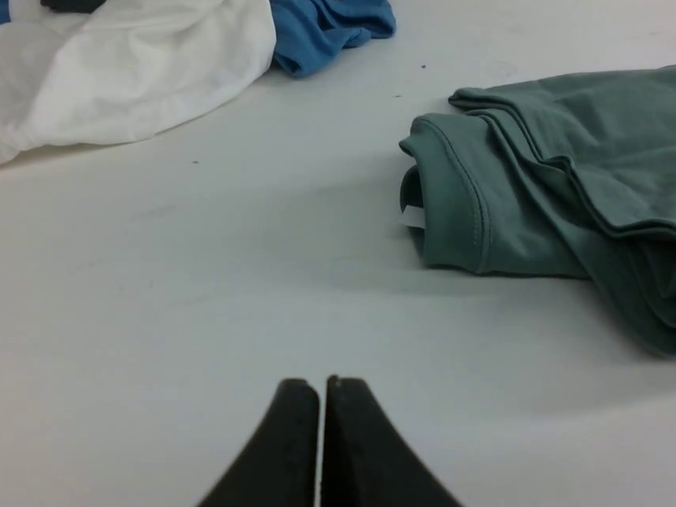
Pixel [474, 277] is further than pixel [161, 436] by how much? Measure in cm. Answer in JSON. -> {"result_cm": 7}
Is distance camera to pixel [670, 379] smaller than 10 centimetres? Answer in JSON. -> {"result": false}
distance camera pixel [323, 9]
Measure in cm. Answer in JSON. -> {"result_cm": 52}
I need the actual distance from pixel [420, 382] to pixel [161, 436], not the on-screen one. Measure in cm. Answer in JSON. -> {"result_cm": 10}
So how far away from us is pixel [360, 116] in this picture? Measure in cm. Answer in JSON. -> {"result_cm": 45}
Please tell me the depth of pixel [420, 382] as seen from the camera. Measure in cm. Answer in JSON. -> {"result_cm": 29}
